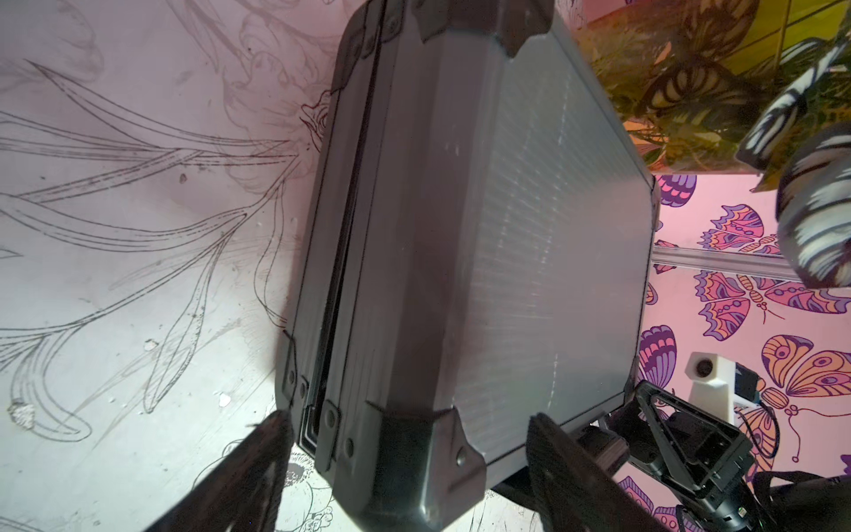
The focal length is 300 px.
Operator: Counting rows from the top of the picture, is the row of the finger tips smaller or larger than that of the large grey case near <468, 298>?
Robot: larger
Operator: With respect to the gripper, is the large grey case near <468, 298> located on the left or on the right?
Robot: right
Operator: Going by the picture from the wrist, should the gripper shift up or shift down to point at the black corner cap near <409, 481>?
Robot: down
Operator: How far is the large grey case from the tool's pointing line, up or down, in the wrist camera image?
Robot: 3 centimeters up
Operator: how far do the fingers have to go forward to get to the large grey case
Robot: 3 centimeters
